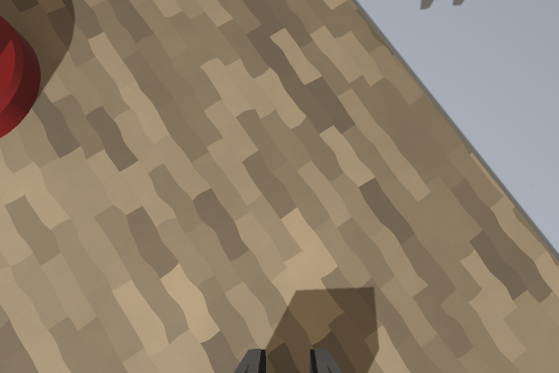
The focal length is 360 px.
In the tool frame, the up-or-down offset from the tool line to the point at x=166, y=17 is 6.4 inches up.
Measured from the fingertips, the point at x=375, y=118 is 6.7 inches away.
Counting only the direction the gripper points, the point at x=85, y=126 is ahead of the jaw tips by 4.4 inches.
Measured along the approach axis, the fingertips are short of the point at x=166, y=17 by 5.3 inches.
Relative to where the jaws point in the wrist view, the point at x=85, y=126 is 3.4 inches up.
Centering the tool tip on the point at x=166, y=17 calls for a sideways translation of 3.2 inches left.
Laterally, the point at x=85, y=126 lies away from the gripper tips by 5.0 inches left.
